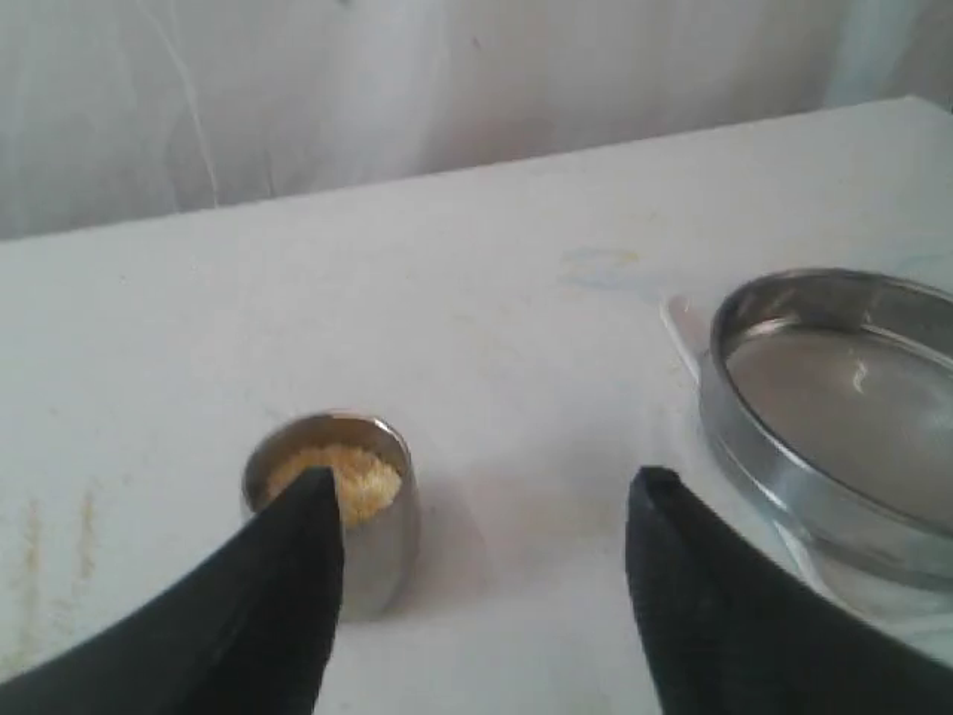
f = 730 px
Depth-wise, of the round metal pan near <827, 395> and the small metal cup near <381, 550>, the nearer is the small metal cup.
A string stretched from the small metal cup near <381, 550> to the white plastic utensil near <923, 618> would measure 24 centimeters.
